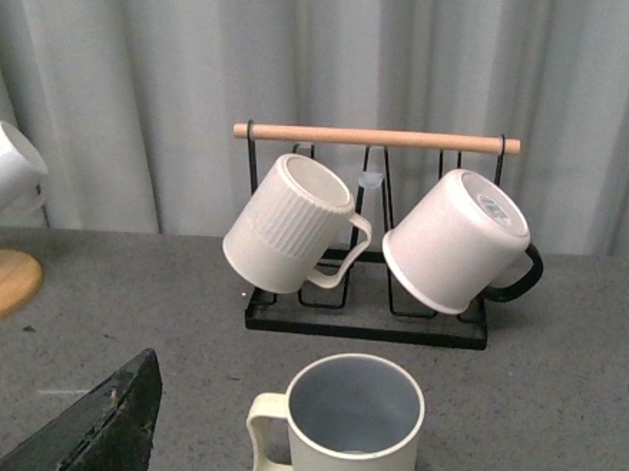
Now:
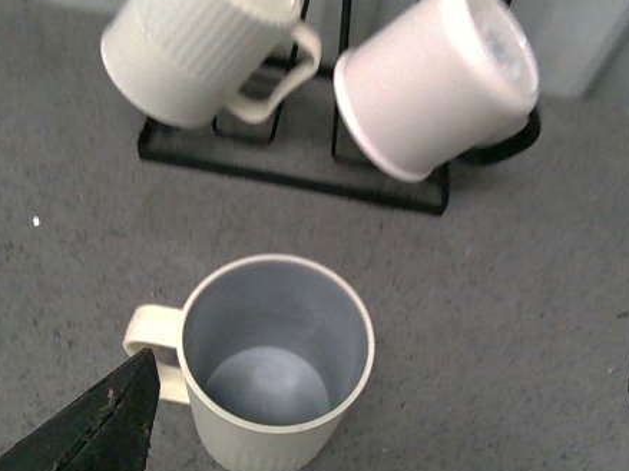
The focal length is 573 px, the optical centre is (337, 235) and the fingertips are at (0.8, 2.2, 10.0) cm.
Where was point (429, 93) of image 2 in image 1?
[448, 243]
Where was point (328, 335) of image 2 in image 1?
[395, 421]
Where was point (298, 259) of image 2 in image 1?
[365, 355]
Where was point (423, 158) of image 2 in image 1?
[456, 294]
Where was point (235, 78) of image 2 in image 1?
[314, 254]
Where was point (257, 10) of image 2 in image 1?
[325, 205]
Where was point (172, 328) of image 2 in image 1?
[280, 405]
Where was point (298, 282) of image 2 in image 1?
[367, 376]
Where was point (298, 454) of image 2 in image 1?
out of view
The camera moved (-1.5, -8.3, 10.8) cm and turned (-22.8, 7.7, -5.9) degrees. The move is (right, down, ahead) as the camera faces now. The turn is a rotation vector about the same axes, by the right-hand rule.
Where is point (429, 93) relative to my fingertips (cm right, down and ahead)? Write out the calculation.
In image 1: (448, 243)
Lens distortion: small
Without the rotation = (448, 243) rotated by (22.8, -7.7, 5.9) degrees = (385, 14)
Shift in y = 14 - 93 = -79 px
Pixels from centre = 14 - 235 = -221 px
Depth = (focal length · move down - pixels from centre · move ahead) / shift = (573 · (-8.3) - (-221) · 10.8) / (-79) = (-4755.9 - (-2386.8)) / (-79) = -2369.1 / (-79) = 30.0 cm
Right of the camera = (x - centre x) · depth / focal length = (429 - 337) · 30.0 / 573 = 4.8 cm
Down from the camera = (y - centre y) · depth / focal length = (93 - 235) · 30.0 / 573 = -7.4 cm
Offset = (right, down, depth) - fingertips = (4.8, -7.4, 30.0) - (0.8, 2.2, 10.0) = (4.0, -9.6, 20.0) cm
Between the fingers? no
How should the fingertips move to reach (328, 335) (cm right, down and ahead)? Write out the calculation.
In image 1: (395, 421)
Lens distortion: small
Without the rotation = (395, 421) rotated by (22.8, -7.7, 5.9) degrees = (309, 187)
Shift in y = 187 - 335 = -148 px
Pixels from centre = 187 - 235 = -48 px
Depth = (focal length · move down - pixels from centre · move ahead) / shift = (573 · (-8.3) - (-48) · 10.8) / (-148) = (-4755.9 - (-518.4)) / (-148) = -4237.5 / (-148) = 28.6 cm
Right of the camera = (x - centre x) · depth / focal length = (328 - 337) · 28.6 / 573 = -0.4 cm
Down from the camera = (y - centre y) · depth / focal length = (335 - 235) · 28.6 / 573 = 5.0 cm
Offset = (right, down, depth) - fingertips = (-0.4, 5.0, 28.6) - (0.8, 2.2, 10.0) = (-1.2, 2.8, 18.6) cm
Between the fingers? no
